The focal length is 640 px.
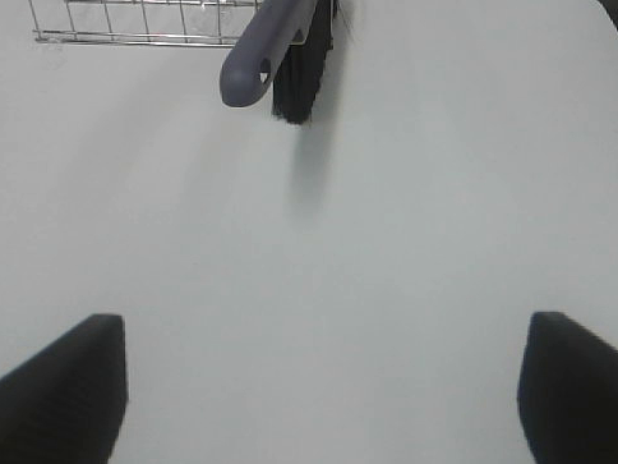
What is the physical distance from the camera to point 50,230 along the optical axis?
46.7cm

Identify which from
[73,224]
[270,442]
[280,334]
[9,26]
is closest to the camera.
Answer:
[270,442]

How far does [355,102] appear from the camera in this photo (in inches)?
22.30

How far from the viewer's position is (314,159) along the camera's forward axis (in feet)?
1.70

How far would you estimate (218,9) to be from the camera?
25.56 inches

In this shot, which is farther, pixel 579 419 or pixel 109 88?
pixel 109 88

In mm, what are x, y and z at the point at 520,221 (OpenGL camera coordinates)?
(157, 8, -472)

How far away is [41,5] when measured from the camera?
26.35 inches

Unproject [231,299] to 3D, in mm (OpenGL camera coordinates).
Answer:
(-51, -45, -428)

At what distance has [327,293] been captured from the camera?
0.43 metres

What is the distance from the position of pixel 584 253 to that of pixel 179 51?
0.41 m

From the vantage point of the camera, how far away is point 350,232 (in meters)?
0.47

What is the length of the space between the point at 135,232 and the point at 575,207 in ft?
1.07

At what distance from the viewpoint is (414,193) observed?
19.36 inches

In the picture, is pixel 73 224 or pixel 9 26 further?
pixel 9 26

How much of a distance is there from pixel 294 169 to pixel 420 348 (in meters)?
0.18

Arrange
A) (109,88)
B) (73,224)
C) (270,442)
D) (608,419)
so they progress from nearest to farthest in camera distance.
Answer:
(608,419), (270,442), (73,224), (109,88)

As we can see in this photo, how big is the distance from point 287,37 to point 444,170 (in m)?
0.17

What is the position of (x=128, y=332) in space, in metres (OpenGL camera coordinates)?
(-0.114, -0.063, -0.412)

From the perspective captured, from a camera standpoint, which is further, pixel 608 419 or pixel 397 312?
pixel 397 312

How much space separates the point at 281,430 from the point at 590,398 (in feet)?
0.97

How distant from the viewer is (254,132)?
0.54m

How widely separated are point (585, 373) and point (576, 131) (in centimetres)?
49.2
